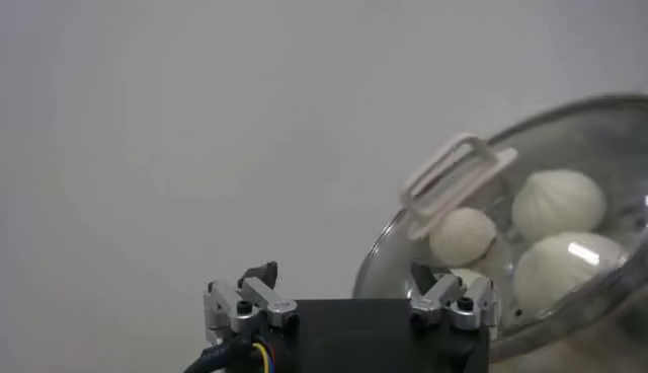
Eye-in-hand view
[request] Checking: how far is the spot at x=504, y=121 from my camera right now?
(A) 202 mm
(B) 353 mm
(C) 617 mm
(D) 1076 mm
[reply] C
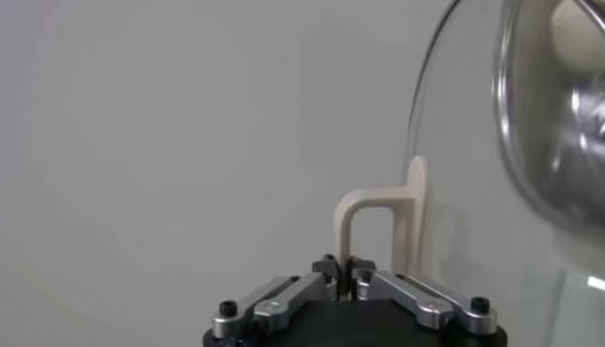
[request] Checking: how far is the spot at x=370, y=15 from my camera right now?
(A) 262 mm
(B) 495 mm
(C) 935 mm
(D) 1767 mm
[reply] B
